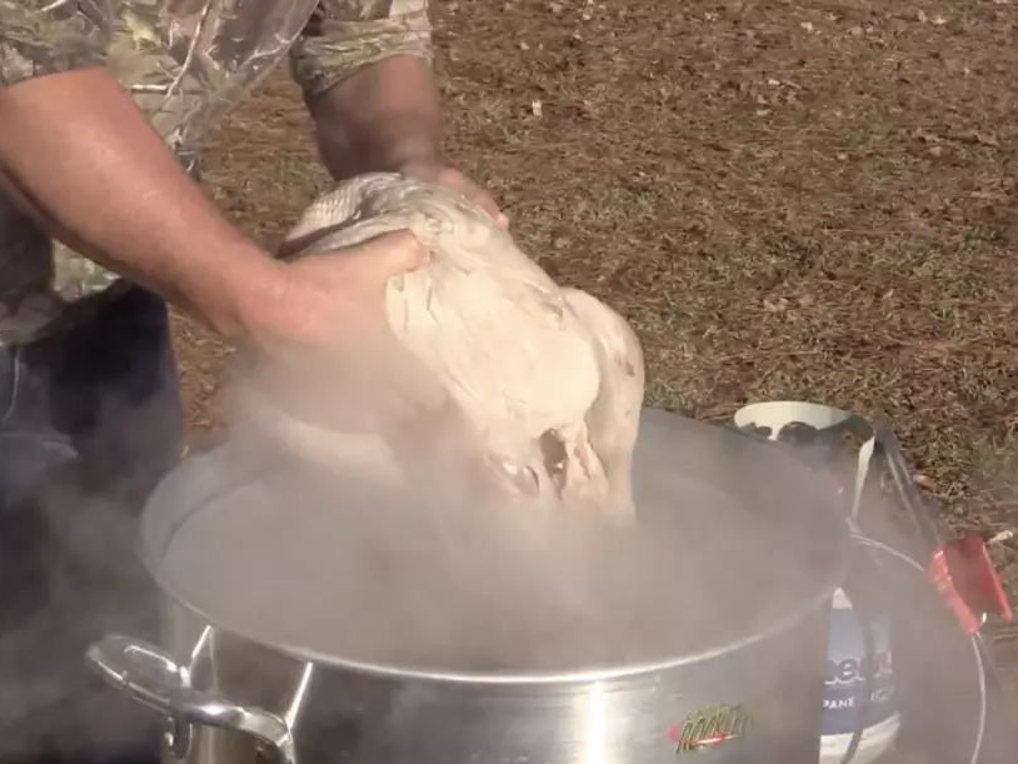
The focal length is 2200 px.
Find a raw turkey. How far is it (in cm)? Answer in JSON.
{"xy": [488, 350], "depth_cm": 139.5}
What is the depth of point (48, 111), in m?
1.333
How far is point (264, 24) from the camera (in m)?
1.669
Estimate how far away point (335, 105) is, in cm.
180.0
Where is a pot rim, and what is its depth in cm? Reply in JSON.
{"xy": [513, 678], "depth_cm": 125.0}
